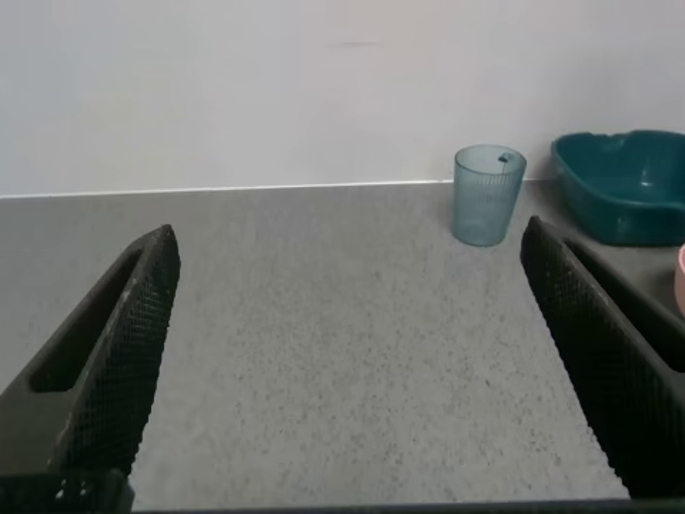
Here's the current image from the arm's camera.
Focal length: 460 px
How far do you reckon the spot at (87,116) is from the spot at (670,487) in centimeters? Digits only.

80.5

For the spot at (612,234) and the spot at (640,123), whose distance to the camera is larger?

spot at (640,123)

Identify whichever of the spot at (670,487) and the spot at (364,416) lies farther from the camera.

spot at (364,416)

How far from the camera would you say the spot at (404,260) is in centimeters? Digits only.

59.1

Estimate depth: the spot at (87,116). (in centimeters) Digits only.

69.2

